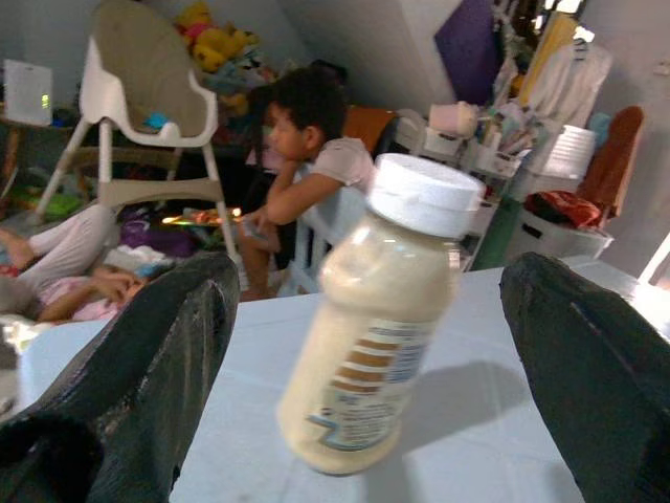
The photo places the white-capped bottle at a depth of 0.159 m.
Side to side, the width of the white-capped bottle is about 0.048 m.
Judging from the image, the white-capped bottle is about 0.144 m long.
